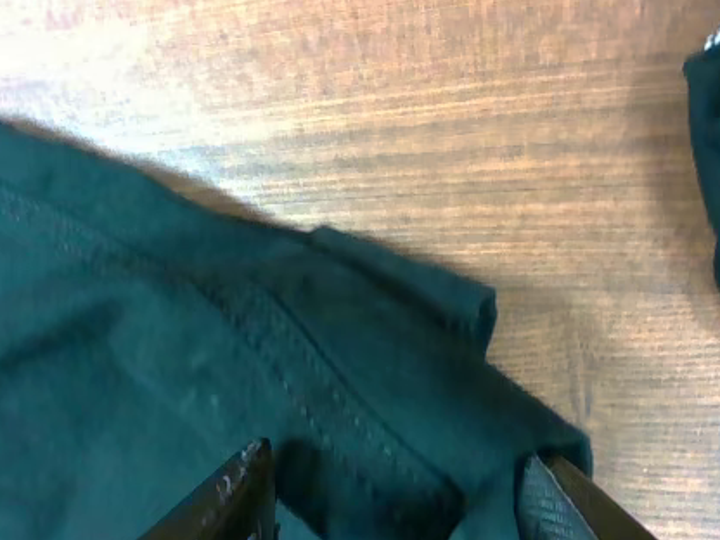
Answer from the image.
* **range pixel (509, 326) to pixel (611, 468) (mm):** 46
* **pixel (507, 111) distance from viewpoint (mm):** 166
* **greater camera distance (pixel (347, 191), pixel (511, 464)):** pixel (347, 191)
